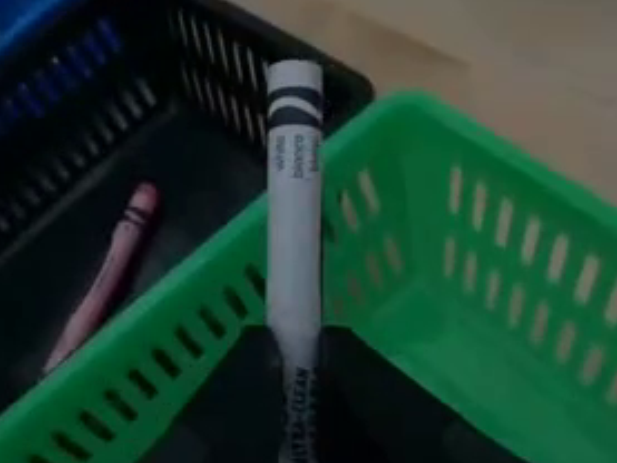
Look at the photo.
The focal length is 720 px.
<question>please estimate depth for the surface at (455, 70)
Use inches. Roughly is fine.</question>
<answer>About 10in from the camera.</answer>
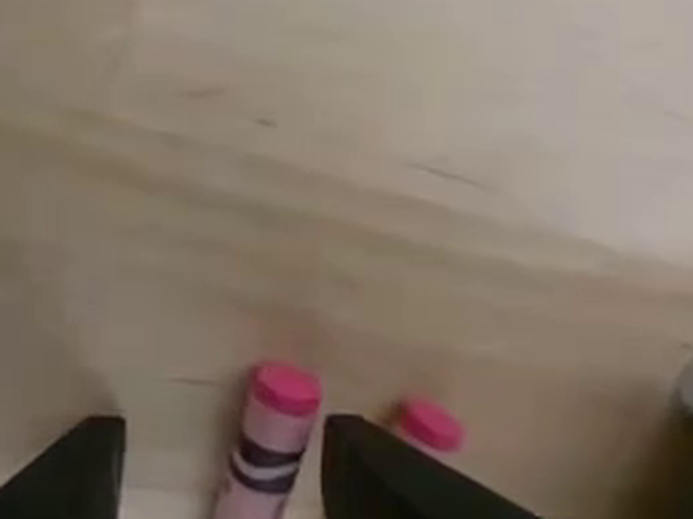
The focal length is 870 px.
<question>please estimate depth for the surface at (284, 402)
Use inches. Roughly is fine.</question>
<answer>About 4in from the camera.</answer>
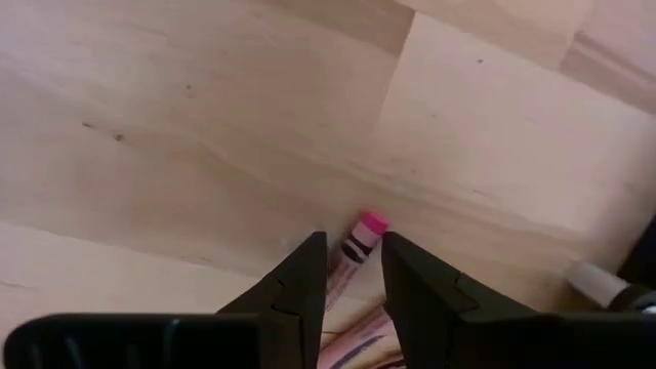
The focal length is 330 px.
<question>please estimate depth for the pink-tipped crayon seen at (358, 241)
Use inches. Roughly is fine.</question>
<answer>About 4in from the camera.</answer>
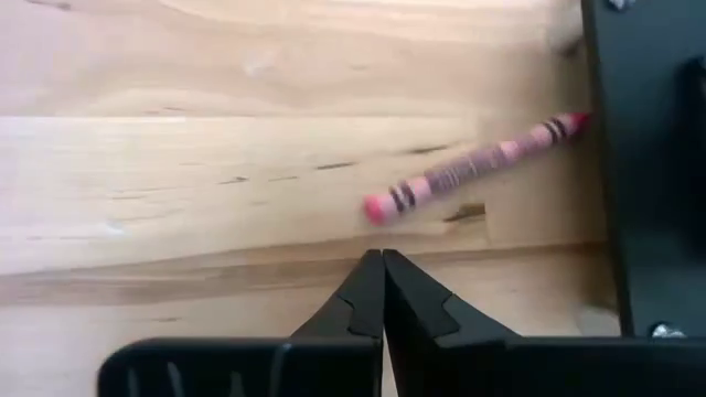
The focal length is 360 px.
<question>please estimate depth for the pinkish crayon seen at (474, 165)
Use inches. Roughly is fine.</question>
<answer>About 5in from the camera.</answer>
